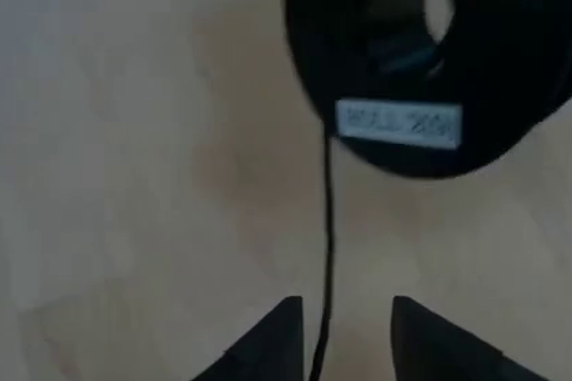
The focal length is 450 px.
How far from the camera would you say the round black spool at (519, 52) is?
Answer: 81mm
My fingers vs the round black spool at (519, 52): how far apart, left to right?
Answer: 29mm right
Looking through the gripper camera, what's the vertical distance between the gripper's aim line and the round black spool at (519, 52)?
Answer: 59mm up
